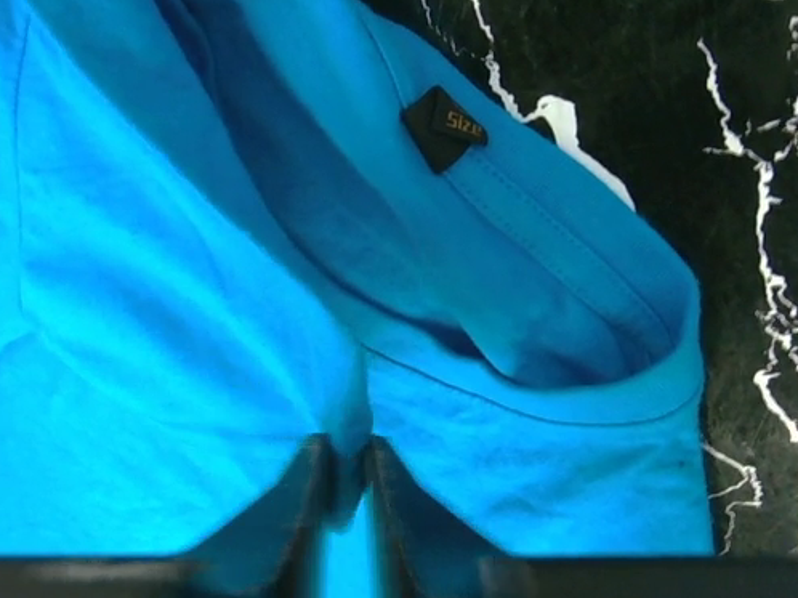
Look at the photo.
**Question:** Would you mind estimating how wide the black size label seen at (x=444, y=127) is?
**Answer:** 1.4 cm.

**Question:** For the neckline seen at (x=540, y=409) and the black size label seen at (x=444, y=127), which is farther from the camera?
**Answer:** The neckline.

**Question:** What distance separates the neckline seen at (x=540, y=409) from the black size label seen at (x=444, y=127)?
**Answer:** 8.0 cm.

